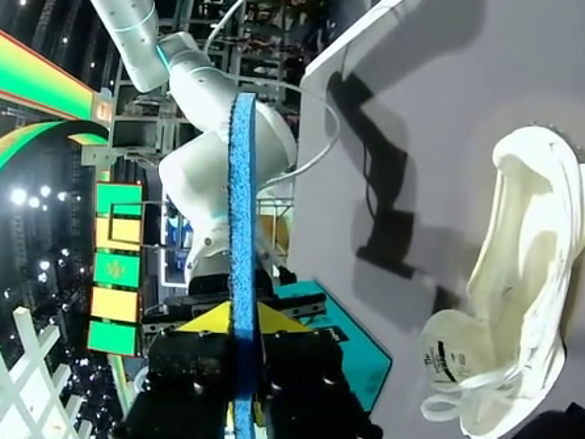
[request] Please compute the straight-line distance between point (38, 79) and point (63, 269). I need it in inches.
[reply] approx. 166.3 in
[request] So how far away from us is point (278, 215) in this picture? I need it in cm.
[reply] approx. 321.2 cm
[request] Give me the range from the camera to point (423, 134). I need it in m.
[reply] approx. 0.366 m
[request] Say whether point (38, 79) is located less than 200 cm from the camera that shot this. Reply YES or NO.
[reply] NO
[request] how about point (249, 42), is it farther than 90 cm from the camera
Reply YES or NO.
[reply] YES
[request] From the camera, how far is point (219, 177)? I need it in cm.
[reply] approx. 31.4 cm
